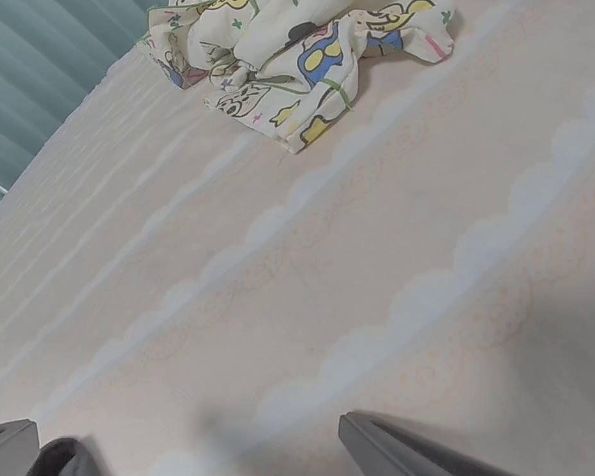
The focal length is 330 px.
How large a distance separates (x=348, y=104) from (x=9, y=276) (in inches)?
19.03

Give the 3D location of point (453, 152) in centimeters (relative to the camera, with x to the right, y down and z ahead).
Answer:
(6.6, -3.5, 13.9)

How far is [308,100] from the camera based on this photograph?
0.590 feet

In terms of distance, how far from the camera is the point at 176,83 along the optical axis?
33.3 cm

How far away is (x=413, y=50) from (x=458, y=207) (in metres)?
0.098

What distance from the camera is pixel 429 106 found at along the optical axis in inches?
6.23

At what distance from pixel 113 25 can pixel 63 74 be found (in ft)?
0.988

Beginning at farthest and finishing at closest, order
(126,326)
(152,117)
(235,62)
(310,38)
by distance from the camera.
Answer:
(152,117)
(235,62)
(310,38)
(126,326)

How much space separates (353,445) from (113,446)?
0.117 m

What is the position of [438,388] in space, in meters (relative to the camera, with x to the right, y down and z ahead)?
(0.044, 0.043, 0.096)

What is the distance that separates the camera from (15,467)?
0.171 ft

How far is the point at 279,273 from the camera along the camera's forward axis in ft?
0.479

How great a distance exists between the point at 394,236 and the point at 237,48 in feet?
0.619

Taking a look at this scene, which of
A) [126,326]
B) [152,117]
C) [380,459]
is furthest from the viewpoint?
[152,117]

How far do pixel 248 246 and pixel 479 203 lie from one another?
10.1 centimetres

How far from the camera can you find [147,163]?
28.1 centimetres

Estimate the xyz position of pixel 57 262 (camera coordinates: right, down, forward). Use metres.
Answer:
(-0.241, 0.023, 0.275)

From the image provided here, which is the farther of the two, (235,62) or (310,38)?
(235,62)

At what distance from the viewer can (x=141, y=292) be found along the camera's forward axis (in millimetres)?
181

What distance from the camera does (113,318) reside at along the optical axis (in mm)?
180

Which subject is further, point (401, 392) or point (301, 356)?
point (301, 356)

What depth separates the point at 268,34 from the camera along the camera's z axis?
206mm
